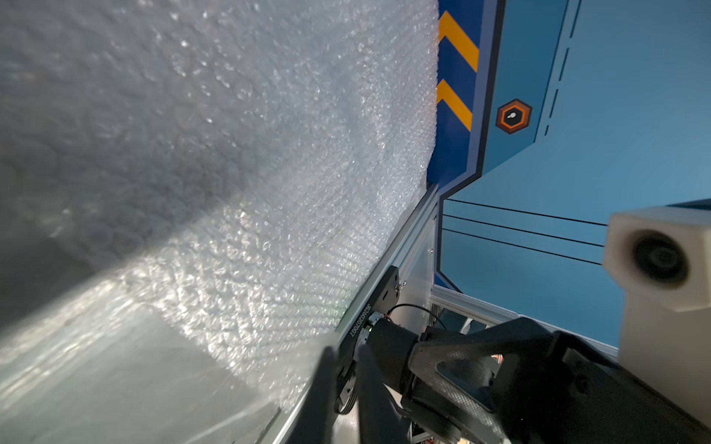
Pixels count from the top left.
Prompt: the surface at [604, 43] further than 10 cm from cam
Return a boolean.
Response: true

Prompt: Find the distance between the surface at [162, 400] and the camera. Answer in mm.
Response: around 124 mm

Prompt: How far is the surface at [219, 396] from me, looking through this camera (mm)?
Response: around 152 mm

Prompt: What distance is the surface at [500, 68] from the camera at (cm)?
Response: around 35.0 cm

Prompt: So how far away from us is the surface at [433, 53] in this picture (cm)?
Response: around 31.4 cm

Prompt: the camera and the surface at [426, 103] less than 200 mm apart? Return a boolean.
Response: false

